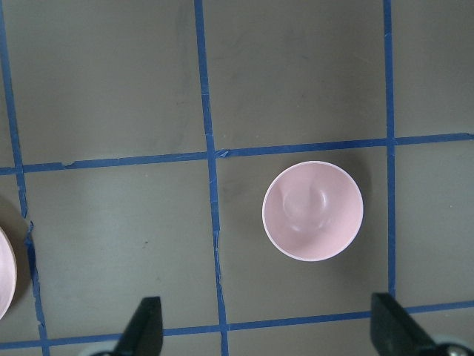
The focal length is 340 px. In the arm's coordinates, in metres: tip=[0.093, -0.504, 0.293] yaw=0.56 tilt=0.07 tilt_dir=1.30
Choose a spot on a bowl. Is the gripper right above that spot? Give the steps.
Bowl: pixel (313, 204)
Where the gripper would land: (238, 210)
Error right in the image: about 0.097 m
Error up in the image: about 0.006 m
Image right, in the arm's axes = (cos(yaw), sin(yaw)) = (cos(0.56), sin(0.56)) = (0.847, 0.531)
Image up, in the arm's axes = (-sin(yaw), cos(yaw)) = (-0.531, 0.847)
Move = error right * image right + error up * image up = 0.097 * (0.847, 0.531) + 0.006 * (-0.531, 0.847) = (0.079, 0.057) m
Target = tip + move = (0.093, -0.504) + (0.079, 0.057) = (0.172, -0.447) m
Length of the move = sqrt(0.079^2 + 0.057^2) = 0.097 m
Lined up (within 0.02 m)? 0.097 >= 0.02, so no
